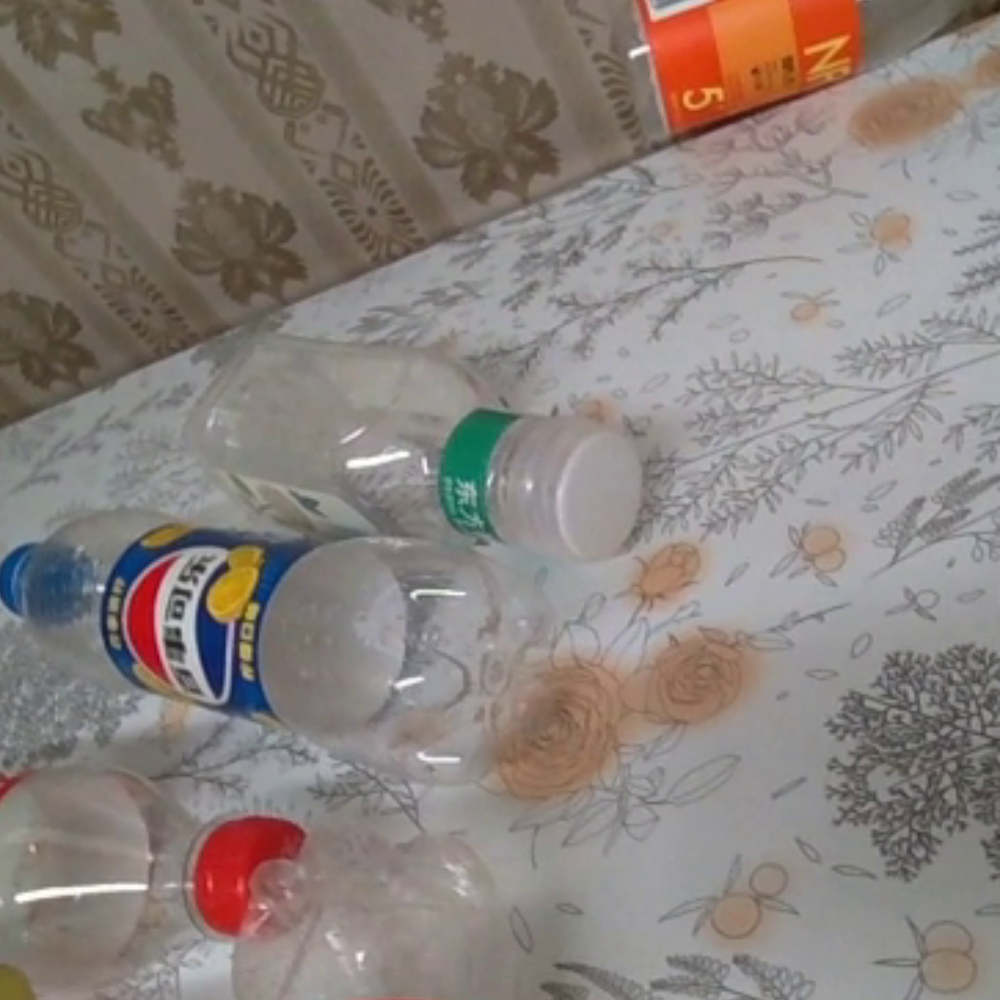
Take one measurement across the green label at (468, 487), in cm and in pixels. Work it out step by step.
Actual span: about 3.5 cm
Opposite edges: (460, 530), (485, 411)
Span in pixels = sqrt((485 - 460)^2 + (530 - 411)^2) = 122 px
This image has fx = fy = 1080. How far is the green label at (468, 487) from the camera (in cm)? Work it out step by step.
Depth = focal length * actual span / span in pixels = 1080 * 3.5 / 122 = 31.0 cm
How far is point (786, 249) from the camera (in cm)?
37.8
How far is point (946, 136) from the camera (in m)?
0.376
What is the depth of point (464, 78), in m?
0.465
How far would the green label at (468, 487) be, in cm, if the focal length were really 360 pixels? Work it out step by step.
Depth = focal length * actual span / span in pixels = 360 * 3.5 / 122 = 10.3 cm
